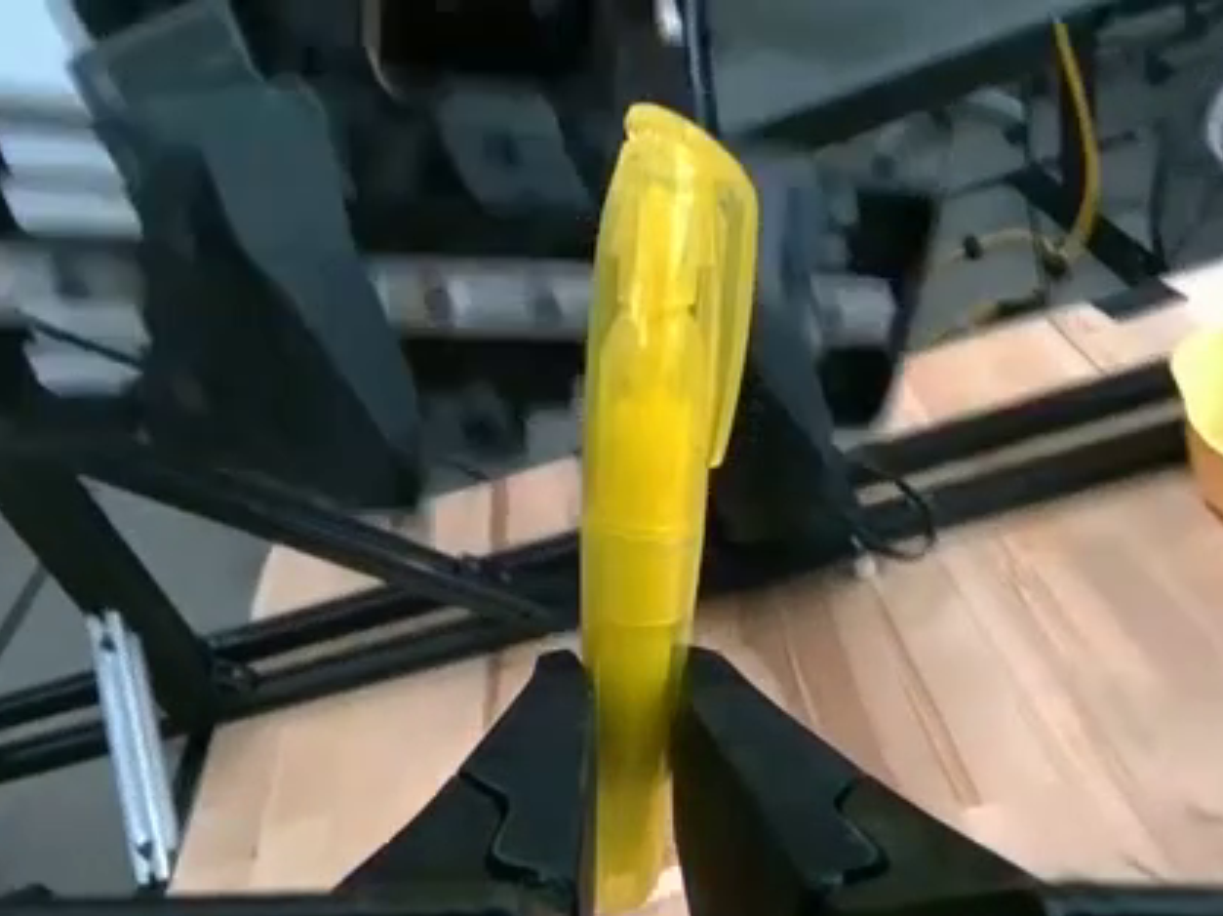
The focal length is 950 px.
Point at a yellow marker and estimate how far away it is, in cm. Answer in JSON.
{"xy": [677, 247], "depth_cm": 8.3}
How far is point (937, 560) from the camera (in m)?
0.52
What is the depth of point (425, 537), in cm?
70.6
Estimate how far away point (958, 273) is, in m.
2.46
